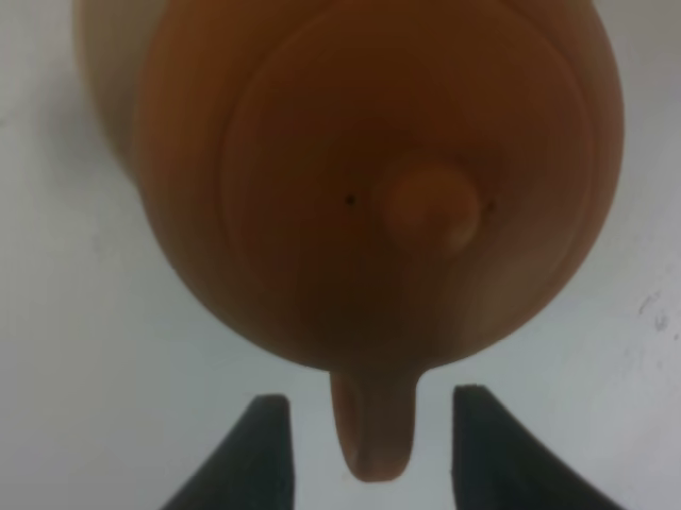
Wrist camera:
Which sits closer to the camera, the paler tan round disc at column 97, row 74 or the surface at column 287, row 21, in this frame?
The surface at column 287, row 21.
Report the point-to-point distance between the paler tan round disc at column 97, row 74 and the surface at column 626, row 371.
17.5 centimeters.
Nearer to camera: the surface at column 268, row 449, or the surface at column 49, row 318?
The surface at column 268, row 449.
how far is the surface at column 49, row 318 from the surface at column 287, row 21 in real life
11.1 centimeters.
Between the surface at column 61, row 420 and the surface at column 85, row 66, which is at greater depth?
The surface at column 61, row 420.
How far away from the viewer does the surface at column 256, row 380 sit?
18.1 centimeters.
